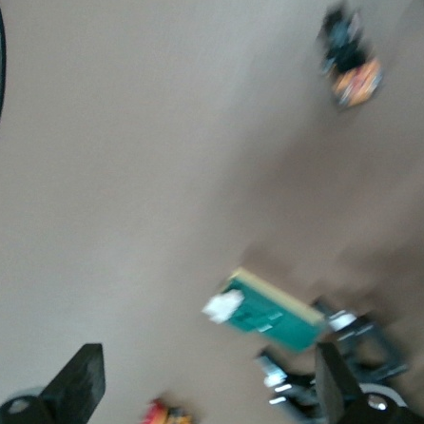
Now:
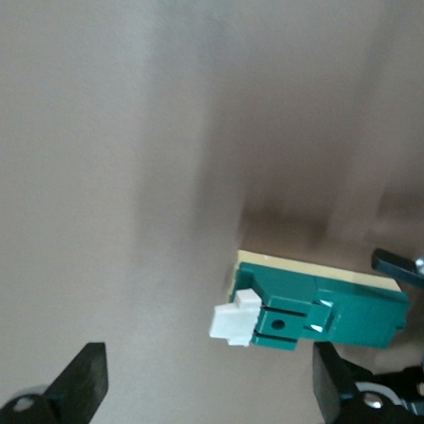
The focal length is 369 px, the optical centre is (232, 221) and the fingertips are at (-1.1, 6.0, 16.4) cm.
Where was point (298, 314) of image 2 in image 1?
[259, 314]
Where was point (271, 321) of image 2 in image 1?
[242, 313]
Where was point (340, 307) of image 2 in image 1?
[283, 319]
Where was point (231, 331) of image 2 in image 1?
[214, 312]
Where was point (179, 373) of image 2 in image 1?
[172, 327]
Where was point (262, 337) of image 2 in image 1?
[232, 321]
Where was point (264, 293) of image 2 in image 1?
[244, 296]
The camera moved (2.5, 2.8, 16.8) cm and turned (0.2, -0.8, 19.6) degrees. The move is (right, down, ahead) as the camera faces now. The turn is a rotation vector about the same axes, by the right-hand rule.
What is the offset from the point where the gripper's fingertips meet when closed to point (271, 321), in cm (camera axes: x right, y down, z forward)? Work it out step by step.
Match in image 1: (242, 313)
Lens distortion: small
With the camera's turn undone = (242, 313) rotated by (-0.2, 0.8, -19.6) degrees = (278, 305)
Shift in y = 305 - 321 = -16 px
Pixels from centre = 305 - 221 = 84 px
Depth = (focal length * move down - pixels from centre * move ahead) / shift = (369 * 2.8 - 84 * 16.8) / (-16) = (1033.2 - 1411.2) / (-16) = -378 / (-16) = 23.6 cm
Right of the camera = (x - centre x) * depth / focal length = (271 - 232) * 23.6 / 369 = 2.5 cm
Down from the camera = (y - centre y) * depth / focal length = (321 - 221) * 23.6 / 369 = 6.4 cm
From the fingertips = (right, down, depth) - fingertips = (2.5, 6.4, 23.6) - (-1.1, 6.0, 16.4) = (3.6, 0.4, 7.2) cm
Between the fingers? no
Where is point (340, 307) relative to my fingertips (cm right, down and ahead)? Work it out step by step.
Match in image 1: (283, 319)
Lens distortion: small
With the camera's turn undone = (283, 319) rotated by (-0.2, 0.8, -19.6) degrees = (318, 297)
Shift in x = 318 - 340 = -22 px
Pixels from centre = 318 - 232 = 86 px
Depth = (focal length * move right - pixels from centre * move ahead) / shift = (369 * 2.5 - 86 * 16.8) / (-22) = (922.5 - 1444.8) / (-22) = -522.3 / (-22) = 23.7 cm
Right of the camera = (x - centre x) * depth / focal length = (340 - 232) * 23.7 / 369 = 6.9 cm
Down from the camera = (y - centre y) * depth / focal length = (307 - 221) * 23.7 / 369 = 5.5 cm
From the fingertips = (right, down, depth) - fingertips = (6.9, 5.5, 23.7) - (-1.1, 6.0, 16.4) = (8.0, -0.5, 7.3) cm
Between the fingers? no
